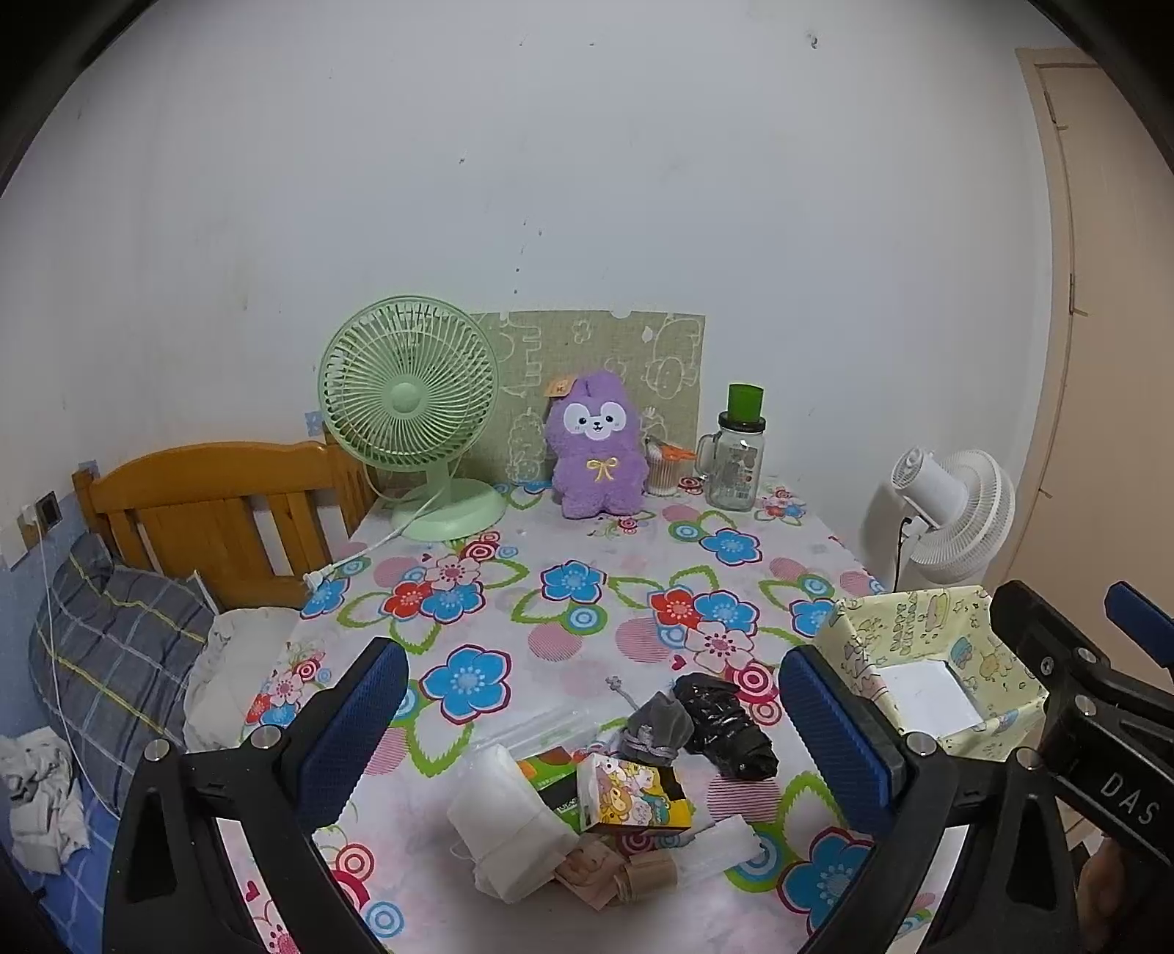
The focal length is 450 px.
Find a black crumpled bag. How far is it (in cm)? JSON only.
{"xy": [727, 723], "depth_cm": 30.9}
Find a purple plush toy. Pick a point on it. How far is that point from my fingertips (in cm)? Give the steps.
Where the fingertips would meet: at (591, 630), depth ≈ 13.1 cm
Purple plush toy: at (596, 448), depth ≈ 63.5 cm
Ahead = object depth - fingertip depth = 63.5 - 13.1 = 50.4 cm
Right of the fingertips ≈ 0.7 cm
Down from the fingertips ≈ -12.6 cm
Straight-line distance = √(ahead² + right² + down²) = √(50.4² + 0.7² + (-12.6)²) = 52.0 cm
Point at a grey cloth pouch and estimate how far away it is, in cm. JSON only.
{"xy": [655, 727], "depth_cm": 29.3}
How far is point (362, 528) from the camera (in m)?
0.623
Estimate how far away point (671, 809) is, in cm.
24.6
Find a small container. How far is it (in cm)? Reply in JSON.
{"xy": [668, 470], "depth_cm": 70.4}
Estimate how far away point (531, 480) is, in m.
0.777
